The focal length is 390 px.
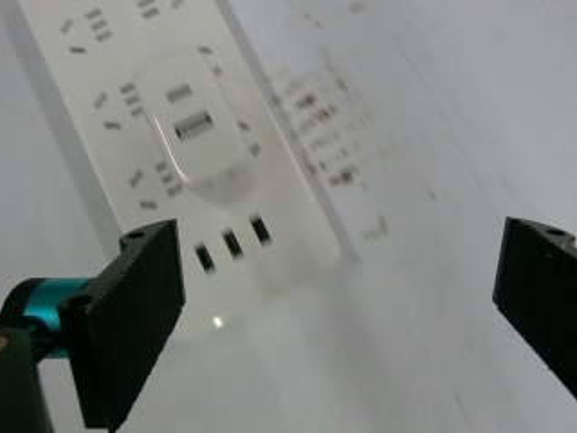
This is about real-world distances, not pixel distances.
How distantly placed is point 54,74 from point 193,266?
0.374 feet

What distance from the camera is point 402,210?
20.3 cm

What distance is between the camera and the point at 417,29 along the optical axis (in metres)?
0.212

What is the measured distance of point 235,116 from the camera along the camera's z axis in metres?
0.182

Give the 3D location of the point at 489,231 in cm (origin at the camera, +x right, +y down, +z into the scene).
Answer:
(10.4, 0.8, 20.0)

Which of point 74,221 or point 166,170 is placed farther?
point 74,221

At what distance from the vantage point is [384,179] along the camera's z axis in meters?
0.205

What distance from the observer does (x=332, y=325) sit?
7.82 inches

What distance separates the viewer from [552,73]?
0.206 m

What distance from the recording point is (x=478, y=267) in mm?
198

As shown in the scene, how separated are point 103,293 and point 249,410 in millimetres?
155

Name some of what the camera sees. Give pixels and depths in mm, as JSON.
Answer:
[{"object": "strip", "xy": [139, 181], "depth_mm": 181}]

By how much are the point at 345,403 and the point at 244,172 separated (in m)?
0.124

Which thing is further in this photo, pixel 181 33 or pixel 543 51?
pixel 543 51

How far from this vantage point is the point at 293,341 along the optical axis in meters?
0.199

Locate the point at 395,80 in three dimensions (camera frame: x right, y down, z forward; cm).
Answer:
(5.8, -7.4, 21.0)

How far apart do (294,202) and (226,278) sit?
45 millimetres
